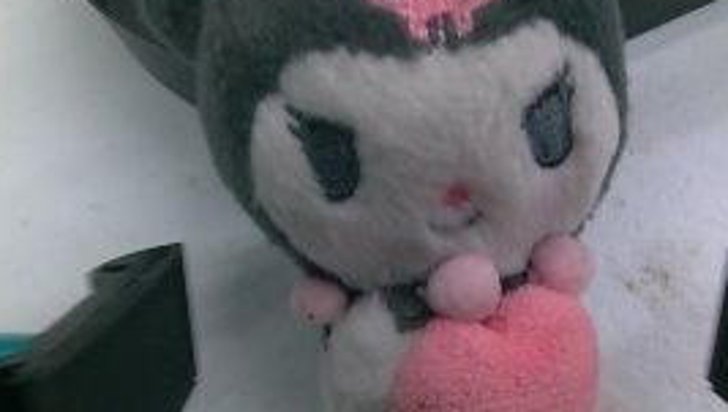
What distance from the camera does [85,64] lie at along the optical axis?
0.17 m

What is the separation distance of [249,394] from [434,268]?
6.4cm

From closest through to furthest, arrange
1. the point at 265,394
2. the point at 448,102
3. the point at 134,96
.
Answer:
the point at 448,102, the point at 265,394, the point at 134,96

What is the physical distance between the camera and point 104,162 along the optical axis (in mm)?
152

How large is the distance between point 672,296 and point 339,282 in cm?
7.8

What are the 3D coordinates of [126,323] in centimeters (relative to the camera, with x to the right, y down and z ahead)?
(-3.0, 1.5, 7.6)

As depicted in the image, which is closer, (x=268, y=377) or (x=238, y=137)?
(x=238, y=137)

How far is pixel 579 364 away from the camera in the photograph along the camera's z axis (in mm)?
74

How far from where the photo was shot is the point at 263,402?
0.404 ft

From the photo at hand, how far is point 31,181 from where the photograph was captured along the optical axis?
15.2 cm

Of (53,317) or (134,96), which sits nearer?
(53,317)

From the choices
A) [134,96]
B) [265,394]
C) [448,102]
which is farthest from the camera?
[134,96]

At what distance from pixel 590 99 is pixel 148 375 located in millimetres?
70

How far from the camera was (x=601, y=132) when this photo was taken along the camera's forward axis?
0.08 metres

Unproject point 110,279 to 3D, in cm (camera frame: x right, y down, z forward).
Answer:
(-3.6, 1.1, 8.5)

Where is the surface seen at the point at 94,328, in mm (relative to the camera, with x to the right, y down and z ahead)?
(-32, 14, 70)

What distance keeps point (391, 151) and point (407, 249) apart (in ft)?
0.05

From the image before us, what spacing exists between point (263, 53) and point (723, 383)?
8.3 centimetres

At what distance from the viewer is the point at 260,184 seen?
79 millimetres

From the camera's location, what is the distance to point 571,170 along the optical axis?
7.8cm

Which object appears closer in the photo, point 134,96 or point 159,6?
point 159,6

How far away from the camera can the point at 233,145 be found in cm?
8.0
